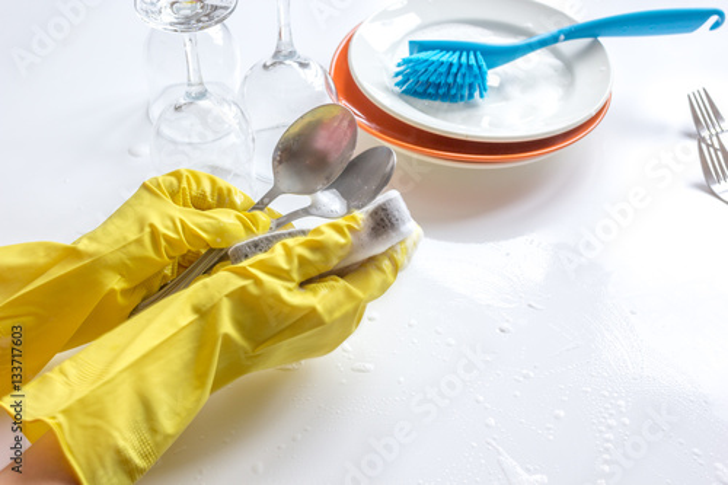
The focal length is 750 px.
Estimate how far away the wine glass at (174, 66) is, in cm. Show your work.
Edge pixels: (152, 28), (152, 122)
Real span parallel to the image plane ≈ 10.9 cm
Span in the image = 122 - 28 = 94 px
Distance from the camera = focal length × real span / span in the image = 750 × 10.9 / 94 = 87.0 cm
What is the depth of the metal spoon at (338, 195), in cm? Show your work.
Edge pixels: (273, 230), (382, 145)
Real span parallel to the image plane ≈ 12.5 cm
Span in the image = √((382 - 273)² + (230 - 145)²) = 138 px
Distance from the camera = focal length × real span / span in the image = 750 × 12.5 / 138 = 67.9 cm
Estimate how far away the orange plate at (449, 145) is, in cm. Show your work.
Edge pixels: (330, 60), (595, 128)
Real span parallel to the image plane ≈ 28.3 cm
Span in the image = √((595 - 330)² + (128 - 60)²) = 274 px
Distance from the camera = focal length × real span / span in the image = 750 × 28.3 / 274 = 77.5 cm
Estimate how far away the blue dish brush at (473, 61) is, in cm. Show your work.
Edge pixels: (396, 69), (718, 27)
Real span parallel to the image plane ≈ 36.7 cm
Span in the image = √((718 - 396)² + (69 - 27)²) = 325 px
Distance from the camera = focal length × real span / span in the image = 750 × 36.7 / 325 = 84.7 cm
